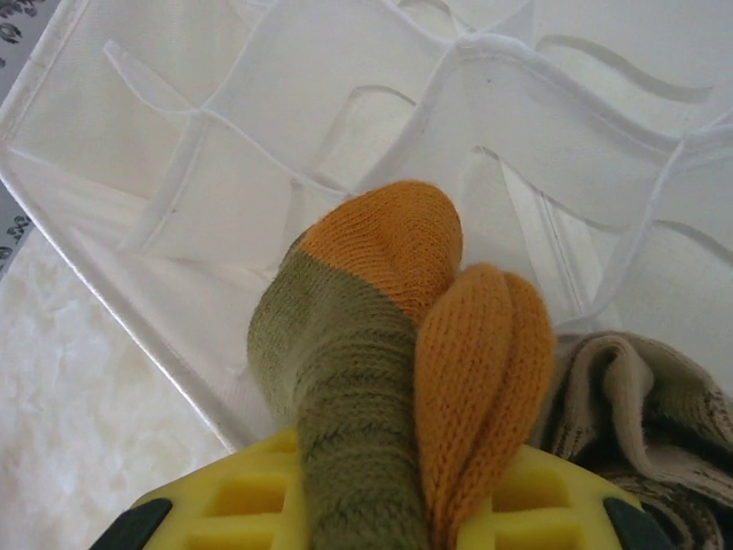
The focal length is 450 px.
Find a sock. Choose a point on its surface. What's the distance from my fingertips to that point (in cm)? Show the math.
Where the fingertips would meet: pixel (369, 450), depth ≈ 9.3 cm
Sock: pixel (485, 350), depth ≈ 6.7 cm
Ahead = object depth − fingertip depth = 6.7 − 9.3 = -2.6 cm
Right of the fingertips ≈ 1.7 cm
Down from the fingertips ≈ -2.5 cm
Distance = √(ahead² + right² + down²) = √((-2.6)² + 1.7² + (-2.5)²) = 4.0 cm
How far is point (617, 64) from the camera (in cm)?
20.9
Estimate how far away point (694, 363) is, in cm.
10.1
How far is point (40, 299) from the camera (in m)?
0.333
